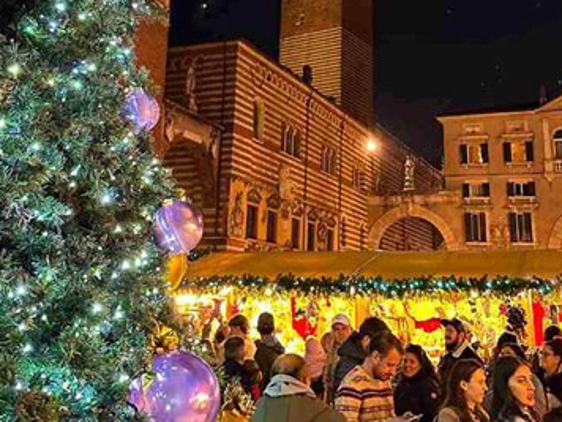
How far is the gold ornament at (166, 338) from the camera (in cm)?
257.6
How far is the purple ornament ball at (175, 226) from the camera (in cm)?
285.7
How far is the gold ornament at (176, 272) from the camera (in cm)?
315.2
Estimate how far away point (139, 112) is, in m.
2.893
